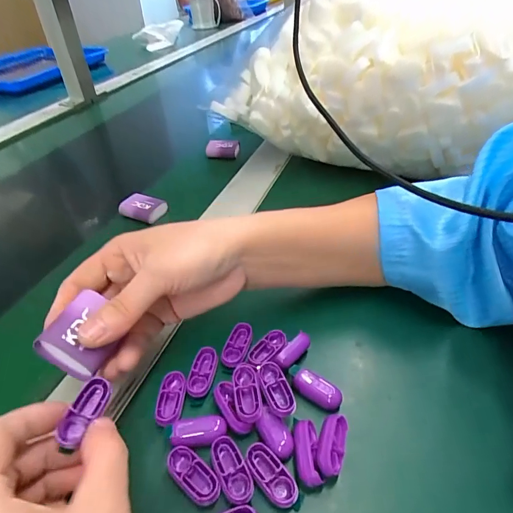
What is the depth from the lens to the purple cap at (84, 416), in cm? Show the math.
Edges: (106, 380), (59, 450)
Physical size across the view ≈ 4.3 cm
Size in the image = √((106 - 59)² + (450 - 380)²) = 84 px
Focal length ≈ 370 px
Distance from the camera = focal length · physical size / size in the image = 370 · 4.3 / 84 = 18.9 cm
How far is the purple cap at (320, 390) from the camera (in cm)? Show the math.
Edges: (292, 376), (340, 407)
Physical size across the view ≈ 3.6 cm
Size in the image = √((340 - 292)² + (407 - 376)²) = 57 px
Distance from the camera = focal length · physical size / size in the image = 370 · 3.6 / 57 = 23.4 cm
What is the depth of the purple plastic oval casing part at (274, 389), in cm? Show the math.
Edges: (263, 363), (289, 416)
Physical size across the view ≈ 3.6 cm
Size in the image = √((289 - 263)² + (416 - 363)²) = 59 px
Distance from the camera = focal length · physical size / size in the image = 370 · 3.6 / 59 = 22.6 cm
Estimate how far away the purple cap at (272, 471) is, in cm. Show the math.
Edges: (249, 446), (294, 504)
Physical size across the view ≈ 3.9 cm
Size in the image = √((294 - 249)² + (504 - 446)²) = 73 px
Distance from the camera = focal length · physical size / size in the image = 370 · 3.9 / 73 = 19.8 cm
